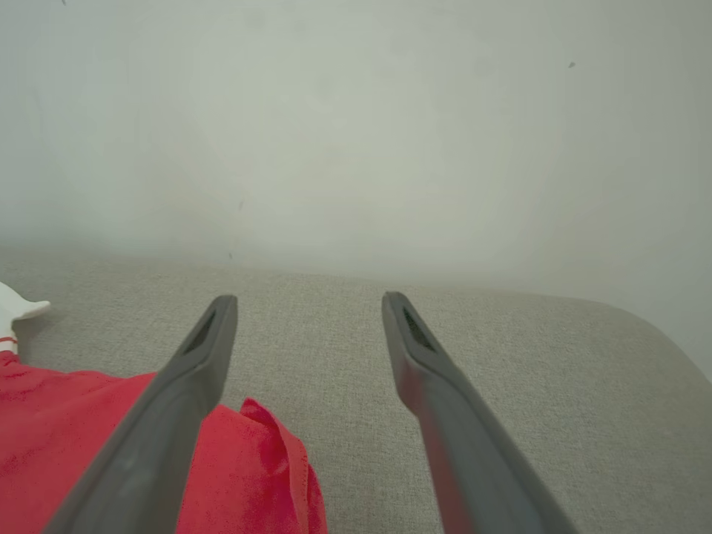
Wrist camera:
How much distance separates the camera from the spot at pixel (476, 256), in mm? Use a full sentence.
The spot at pixel (476, 256) is at a depth of 535 millimetres.
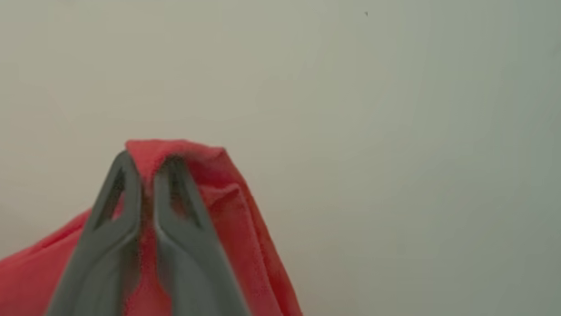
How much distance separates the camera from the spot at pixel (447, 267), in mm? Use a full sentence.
The spot at pixel (447, 267) is at a depth of 345 millimetres.
